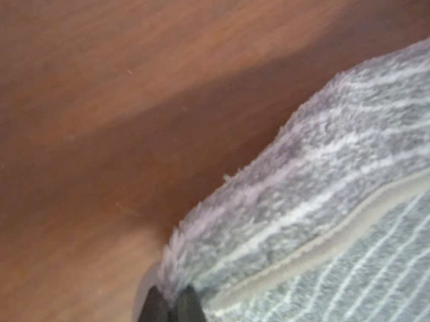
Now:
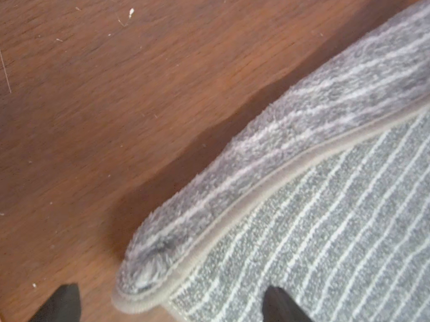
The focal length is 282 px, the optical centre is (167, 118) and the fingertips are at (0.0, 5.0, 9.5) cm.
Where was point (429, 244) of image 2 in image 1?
out of view
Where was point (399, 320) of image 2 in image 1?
out of view
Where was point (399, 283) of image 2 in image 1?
[398, 288]
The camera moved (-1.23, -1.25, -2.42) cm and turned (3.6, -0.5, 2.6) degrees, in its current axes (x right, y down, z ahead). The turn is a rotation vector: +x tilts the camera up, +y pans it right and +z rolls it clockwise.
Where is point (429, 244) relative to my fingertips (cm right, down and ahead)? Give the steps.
Same point in image 1: out of view, so can't triangulate
Depth ~ 18.2 cm
Right of the camera ~ 17.0 cm
Down from the camera ~ 7.6 cm
From the fingertips = (right, down, depth) - fingertips = (17.0, 7.6, 18.2) - (0.0, 5.0, 9.5) = (17.0, 2.6, 8.7) cm
Between the fingers? no
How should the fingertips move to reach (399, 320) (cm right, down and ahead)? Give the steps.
Same point in image 1: out of view, so can't triangulate
Depth ~ 17.6 cm
Right of the camera ~ 14.6 cm
Down from the camera ~ 11.8 cm
From the fingertips = (right, down, depth) - fingertips = (14.6, 11.8, 17.6) - (0.0, 5.0, 9.5) = (14.6, 6.8, 8.1) cm
Between the fingers? no
